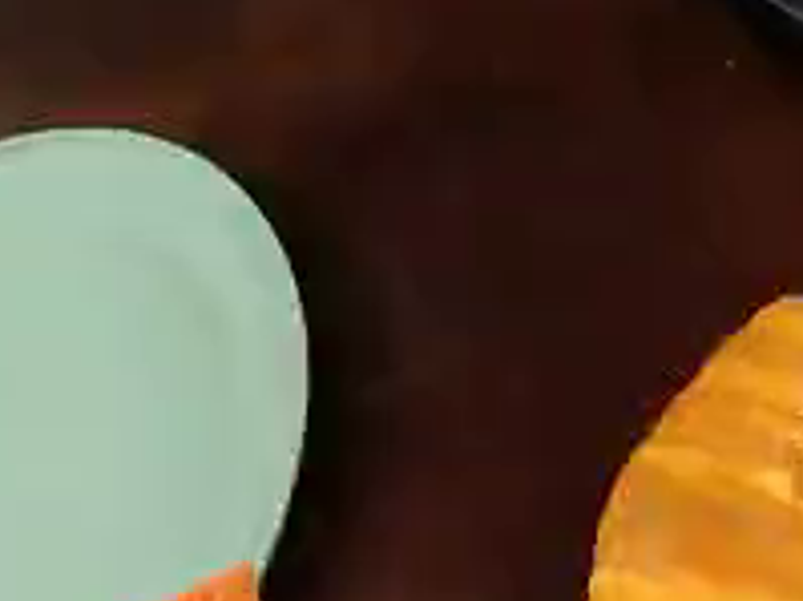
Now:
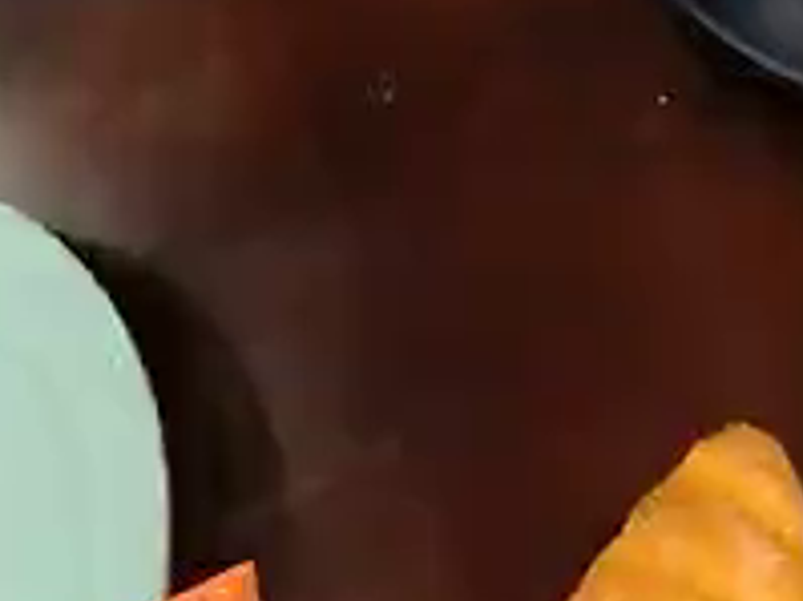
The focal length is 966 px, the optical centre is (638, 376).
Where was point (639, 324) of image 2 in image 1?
[707, 238]
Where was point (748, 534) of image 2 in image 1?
out of view
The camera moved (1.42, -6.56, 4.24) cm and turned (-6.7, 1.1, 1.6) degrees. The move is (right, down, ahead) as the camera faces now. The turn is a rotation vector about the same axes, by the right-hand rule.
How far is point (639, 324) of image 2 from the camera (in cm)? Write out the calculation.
Same point in image 1: (707, 238)
Lens distortion: small
Corrected for the turn = (707, 238) rotated by (6.7, -1.1, -1.6) degrees = (684, 119)
Shift in y = 119 − 324 = -205 px
Pixels from centre = 119 − 376 = -257 px
Depth = (focal length × move down − pixels from centre × move ahead) / shift = (966 × (-6.56) − (-257) × 4.24) / (-205) = (-6336.96 − (-1089.68)) / (-205) = -5247.28 / (-205) = 25.6 cm
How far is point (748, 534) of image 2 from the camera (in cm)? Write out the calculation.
Same point in image 1: out of view, so can't triangulate
Estimated depth ≈ 20.3 cm
